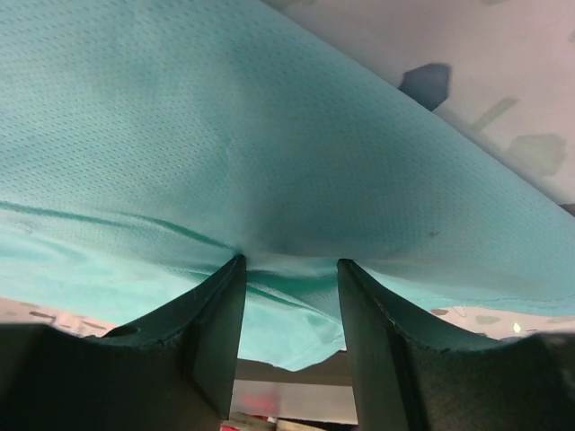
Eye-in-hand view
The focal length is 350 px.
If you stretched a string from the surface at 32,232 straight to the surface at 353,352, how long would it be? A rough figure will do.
about 13 centimetres
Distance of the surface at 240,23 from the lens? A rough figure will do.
about 7 centimetres
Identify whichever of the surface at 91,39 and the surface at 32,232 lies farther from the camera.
the surface at 32,232
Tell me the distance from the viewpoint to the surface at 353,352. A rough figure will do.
about 11 centimetres
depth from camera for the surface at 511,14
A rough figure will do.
about 6 centimetres
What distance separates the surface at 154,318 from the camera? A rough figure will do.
about 8 centimetres
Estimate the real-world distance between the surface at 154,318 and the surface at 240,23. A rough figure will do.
about 7 centimetres
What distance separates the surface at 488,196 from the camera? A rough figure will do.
about 10 centimetres
